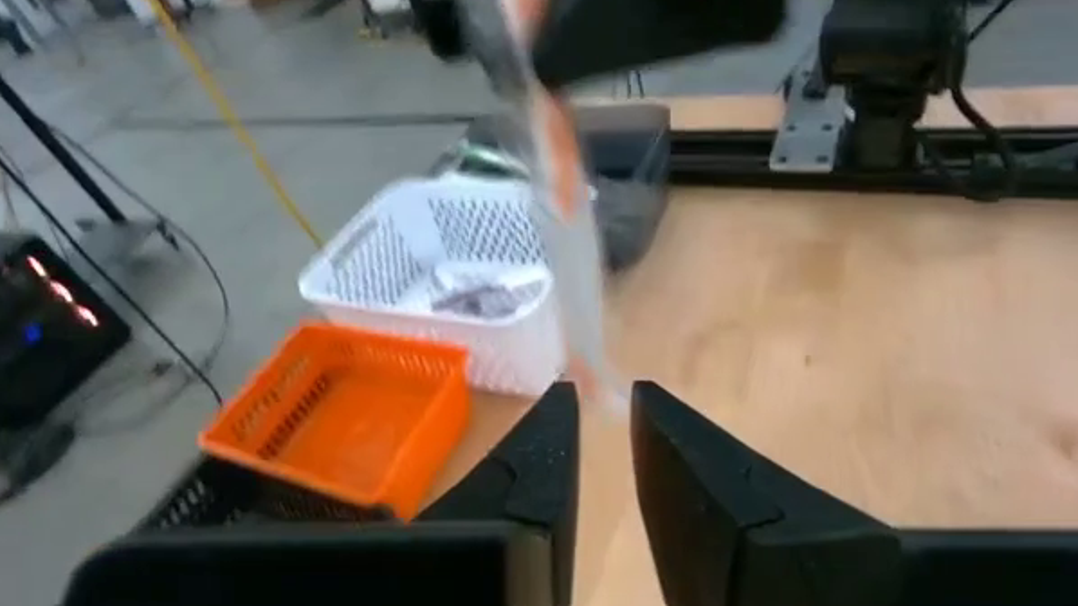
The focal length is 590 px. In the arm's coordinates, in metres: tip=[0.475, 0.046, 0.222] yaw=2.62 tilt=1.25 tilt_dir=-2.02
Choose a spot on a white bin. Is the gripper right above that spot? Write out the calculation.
White bin: at (451, 219)
Going straight down, the gripper lands: below the image
Error right in the image ~ -0.129 m
Error up in the image ~ 0.363 m
Image right, in the arm's axes = (cos(yaw), sin(yaw)) = (cos(2.62), sin(2.62)) = (-0.867, 0.498)
Image up, in the arm's axes = (-sin(yaw), cos(yaw)) = (-0.498, -0.867)
Move = error right * image right + error up * image up = -0.129 * (-0.867, 0.498) + 0.363 * (-0.498, -0.867) = (-0.069, -0.379) m
Goal = tip + move = (0.475, 0.046) + (-0.069, -0.379) = (0.406, -0.333) m
Distance to move = sqrt((-0.069)**2 + (-0.379)**2) = 0.385 m
Lined up (within 0.02 m)? 0.385 >= 0.02, so no
